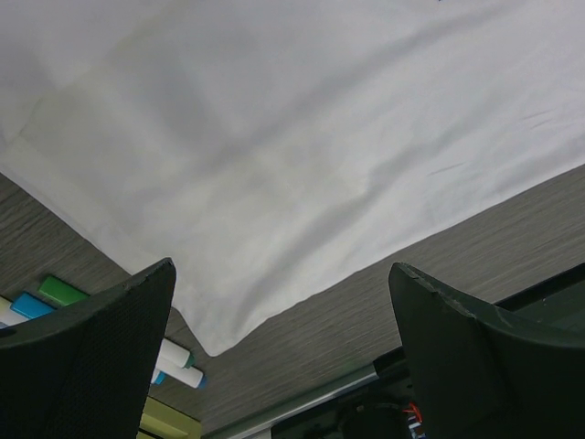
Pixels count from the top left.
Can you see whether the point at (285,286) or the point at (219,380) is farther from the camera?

The point at (219,380) is the more distant one.

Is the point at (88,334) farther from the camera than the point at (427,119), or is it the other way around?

The point at (427,119).

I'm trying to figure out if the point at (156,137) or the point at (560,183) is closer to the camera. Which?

The point at (156,137) is closer to the camera.

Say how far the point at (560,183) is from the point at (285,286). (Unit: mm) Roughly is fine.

Roughly 193 millimetres in a straight line.

